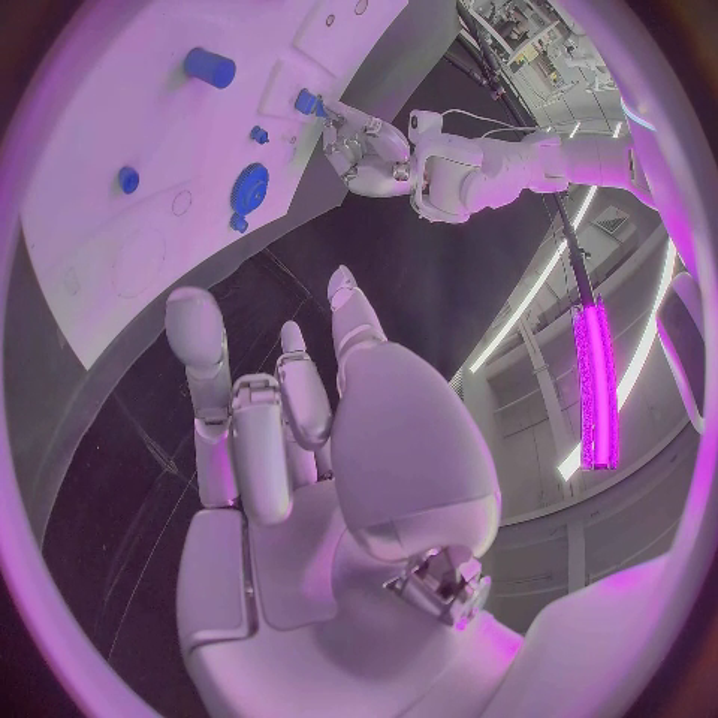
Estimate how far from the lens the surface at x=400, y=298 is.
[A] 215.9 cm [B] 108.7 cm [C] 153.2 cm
B
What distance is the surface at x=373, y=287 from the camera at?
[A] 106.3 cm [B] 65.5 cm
A
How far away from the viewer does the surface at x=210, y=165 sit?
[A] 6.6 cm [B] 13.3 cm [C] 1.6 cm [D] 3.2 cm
B
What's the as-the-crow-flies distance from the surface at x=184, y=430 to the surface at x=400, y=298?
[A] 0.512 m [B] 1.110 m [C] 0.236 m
B
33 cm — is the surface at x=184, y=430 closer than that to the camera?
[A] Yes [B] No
B
